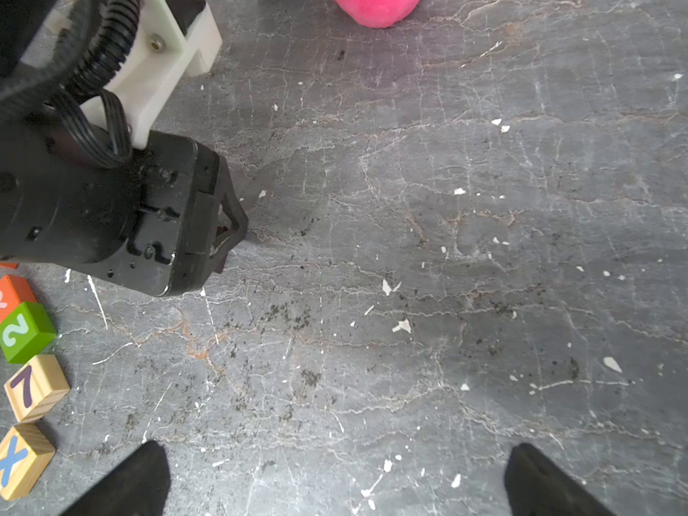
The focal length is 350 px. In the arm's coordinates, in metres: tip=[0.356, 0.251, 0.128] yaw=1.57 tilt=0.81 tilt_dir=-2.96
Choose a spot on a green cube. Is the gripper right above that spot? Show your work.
Green cube: pixel (26, 331)
Going straight down, the gripper lands at: (381, 419)
Error right in the picture ≈ -0.247 m
Error up in the picture ≈ 0.049 m
Picture right, in the arm's axes = (cos(yaw), sin(yaw)) = (cos(1.57), sin(1.57)) = (0.001, 1.000)
Picture up, in the arm's axes = (-sin(yaw), cos(yaw)) = (-1.000, 0.001)
Move = error right × picture right + error up × picture up = -0.247 × (0.001, 1.000) + 0.049 × (-1.000, 0.001) = (-0.049, -0.247) m
New position = tip + move = (0.356, 0.251) + (-0.049, -0.247) = (0.307, 0.004) m
Length of the move = √((-0.049)² + (-0.247)²) = 0.252 m
Lined up (within 0.02 m)? 0.252 ≥ 0.02, so no
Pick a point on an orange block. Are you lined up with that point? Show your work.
Orange block: pixel (11, 291)
Going straight down, the gripper lands at: (381, 419)
Error right in the picture ≈ -0.268 m
Error up in the picture ≈ 0.076 m
Picture right, in the arm's axes = (cos(yaw), sin(yaw)) = (cos(1.57), sin(1.57)) = (0.001, 1.000)
Picture up, in the arm's axes = (-sin(yaw), cos(yaw)) = (-1.000, 0.001)
Move = error right × picture right + error up × picture up = -0.268 × (0.001, 1.000) + 0.076 × (-1.000, 0.001) = (-0.076, -0.268) m
New position = tip + move = (0.356, 0.251) + (-0.076, -0.268) = (0.280, -0.017) m
Length of the move = √((-0.076)² + (-0.268)²) = 0.279 m
Lined up (within 0.02 m)? 0.279 ≥ 0.02, so no
